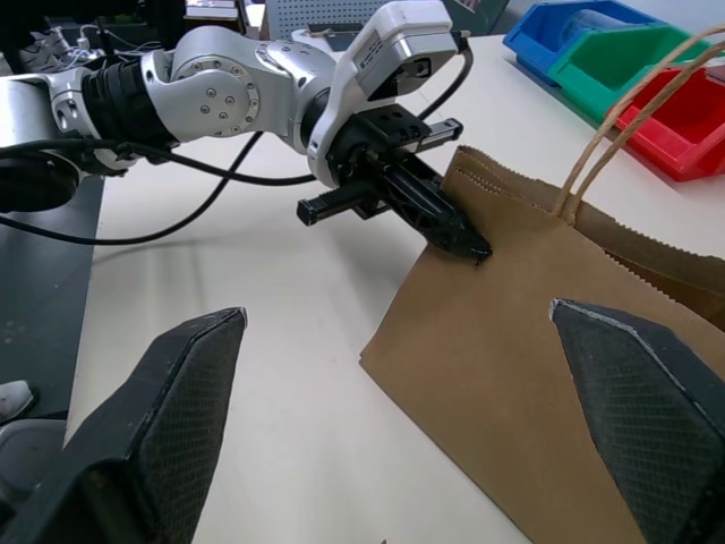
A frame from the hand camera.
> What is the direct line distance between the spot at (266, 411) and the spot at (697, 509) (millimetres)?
247 mm.
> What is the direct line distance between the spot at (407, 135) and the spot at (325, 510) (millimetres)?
211 mm.
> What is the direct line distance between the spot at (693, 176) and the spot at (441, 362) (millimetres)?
393 mm.
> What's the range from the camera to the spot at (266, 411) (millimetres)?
279 mm.
